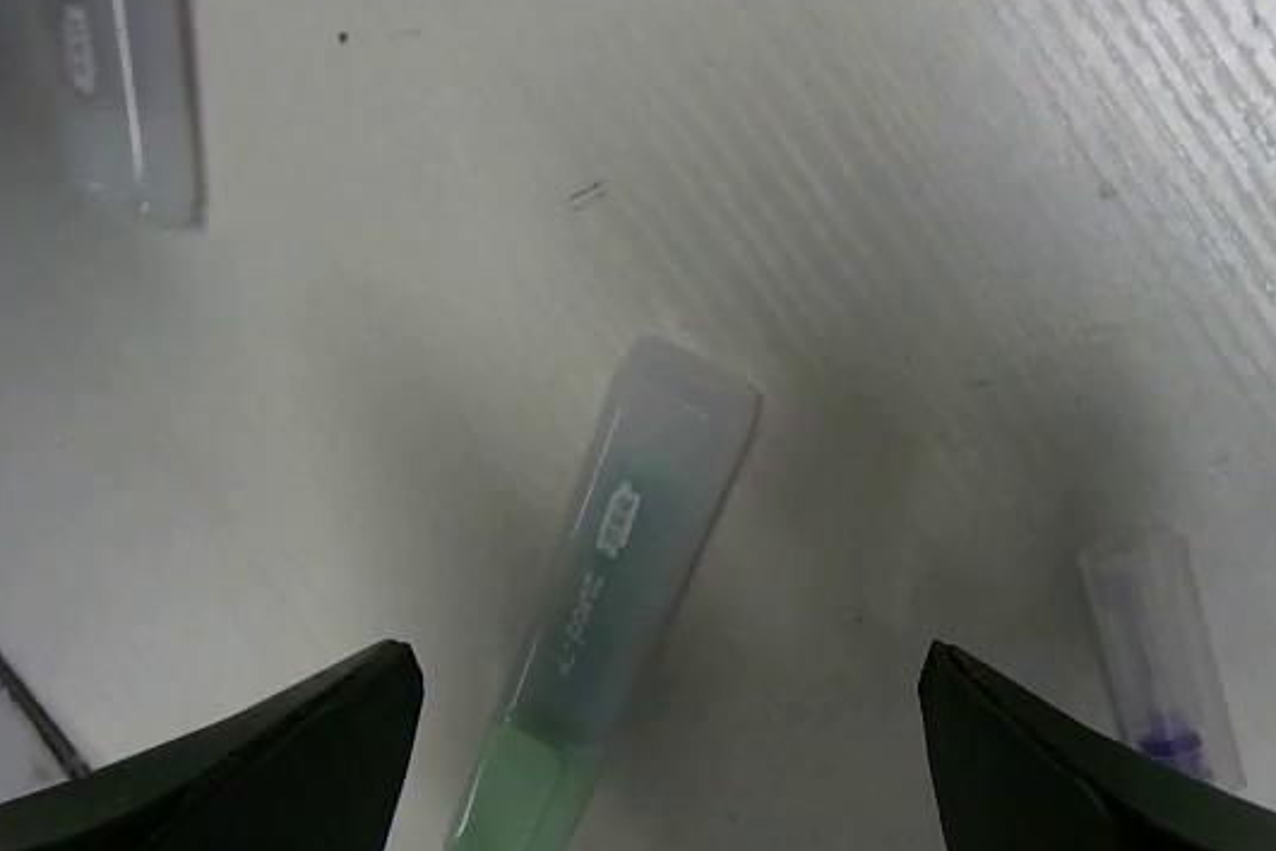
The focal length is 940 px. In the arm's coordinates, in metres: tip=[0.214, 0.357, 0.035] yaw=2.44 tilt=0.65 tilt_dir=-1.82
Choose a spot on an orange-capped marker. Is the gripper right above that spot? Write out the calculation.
Orange-capped marker: pixel (121, 94)
Spot straight below the gripper: (712, 619)
Gap right in the image ~ -0.102 m
Gap up in the image ~ 0.088 m
Image right, in the arm's axes = (cos(yaw), sin(yaw)) = (cos(2.44), sin(2.44)) = (-0.764, 0.645)
Image up, in the arm's axes = (-sin(yaw), cos(yaw)) = (-0.645, -0.764)
Move = gap right * image right + gap up * image up = -0.102 * (-0.764, 0.645) + 0.088 * (-0.645, -0.764) = (0.021, -0.133) m
New position = tip + move = (0.214, 0.357) + (0.021, -0.133) = (0.235, 0.224) m
Length of the move = sqrt(0.021**2 + (-0.133)**2) = 0.135 m
Lined up (within 0.02 m)? 0.135 >= 0.02, so no
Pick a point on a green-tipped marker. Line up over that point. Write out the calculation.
Green-tipped marker: pixel (601, 623)
Spot straight below the gripper: (712, 619)
Gap right in the image ~ -0.016 m
Gap up in the image ~ 0.002 m
Image right, in the arm's axes = (cos(yaw), sin(yaw)) = (cos(2.44), sin(2.44)) = (-0.764, 0.645)
Image up, in the arm's axes = (-sin(yaw), cos(yaw)) = (-0.645, -0.764)
Move = gap right * image right + gap up * image up = -0.016 * (-0.764, 0.645) + 0.002 * (-0.645, -0.764) = (0.011, -0.012) m
New position = tip + move = (0.214, 0.357) + (0.011, -0.012) = (0.225, 0.345) m
Length of the move = sqrt(0.011**2 + (-0.012)**2) = 0.016 m
Lined up before moving (within 0.02 m)? 0.016 < 0.02, so yes
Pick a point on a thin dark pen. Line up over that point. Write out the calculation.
Thin dark pen: pixel (20, 707)
Spot straight below the gripper: (712, 619)
Gap right in the image ~ -0.188 m
Gap up in the image ~ -0.049 m
Image right, in the arm's axes = (cos(yaw), sin(yaw)) = (cos(2.44), sin(2.44)) = (-0.764, 0.645)
Image up, in the arm's axes = (-sin(yaw), cos(yaw)) = (-0.645, -0.764)
Move = gap right * image right + gap up * image up = -0.188 * (-0.764, 0.645) + (-0.049) * (-0.645, -0.764) = (0.175, -0.084) m
New position = tip + move = (0.214, 0.357) + (0.175, -0.084) = (0.389, 0.273) m
Length of the move = sqrt(0.175**2 + (-0.084)**2) = 0.194 m
Lined up before moving (within 0.02 m)? 0.194 >= 0.02, so no
